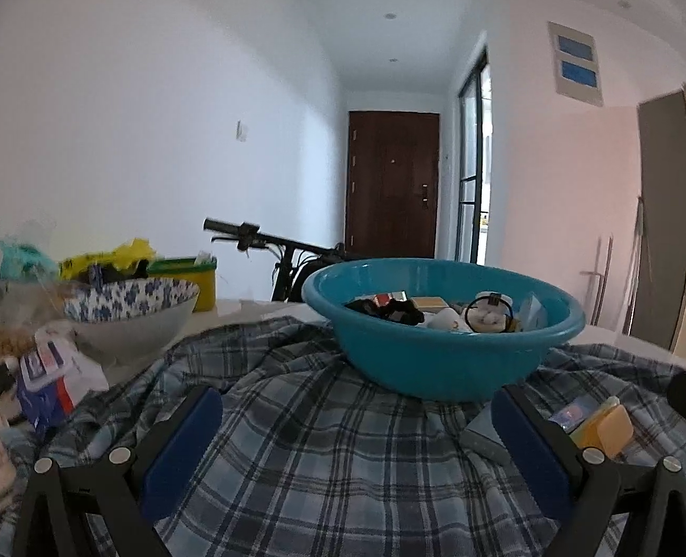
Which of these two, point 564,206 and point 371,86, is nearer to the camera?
point 564,206

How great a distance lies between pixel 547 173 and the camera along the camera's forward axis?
53.52 inches

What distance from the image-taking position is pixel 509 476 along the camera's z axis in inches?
7.46

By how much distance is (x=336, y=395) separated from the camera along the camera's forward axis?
0.310m

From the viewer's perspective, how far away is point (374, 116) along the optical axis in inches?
153.22

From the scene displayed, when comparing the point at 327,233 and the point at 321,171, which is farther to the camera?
the point at 327,233

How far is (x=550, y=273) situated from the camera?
4.797 feet

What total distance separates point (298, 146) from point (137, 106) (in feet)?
5.126

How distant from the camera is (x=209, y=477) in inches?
6.99

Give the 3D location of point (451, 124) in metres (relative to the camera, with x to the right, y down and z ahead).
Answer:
(1.207, -1.765, 3.232)

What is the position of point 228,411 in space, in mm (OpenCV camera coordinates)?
(-96, 109, 240)

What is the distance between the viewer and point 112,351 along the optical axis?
304 millimetres

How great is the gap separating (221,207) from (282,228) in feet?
2.538

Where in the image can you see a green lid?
(175, 265)

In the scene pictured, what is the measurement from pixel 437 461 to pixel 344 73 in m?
3.870

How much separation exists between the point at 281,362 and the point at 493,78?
186.2 cm

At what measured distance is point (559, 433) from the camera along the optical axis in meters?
0.065

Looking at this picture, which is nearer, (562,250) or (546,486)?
(546,486)
